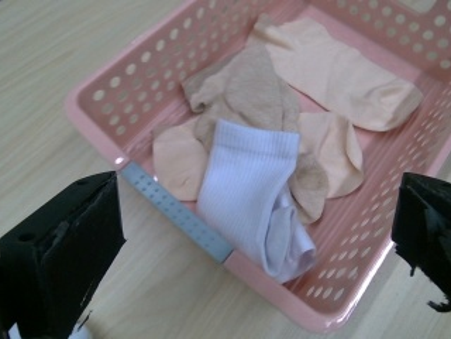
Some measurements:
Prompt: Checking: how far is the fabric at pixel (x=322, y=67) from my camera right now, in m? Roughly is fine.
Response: approx. 0.31 meters

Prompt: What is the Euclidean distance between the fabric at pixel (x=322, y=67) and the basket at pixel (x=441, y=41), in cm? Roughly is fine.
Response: approx. 11 centimeters

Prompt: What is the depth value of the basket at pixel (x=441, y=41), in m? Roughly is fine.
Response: approx. 0.28 meters

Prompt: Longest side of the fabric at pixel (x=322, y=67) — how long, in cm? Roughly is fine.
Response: approx. 17 centimeters

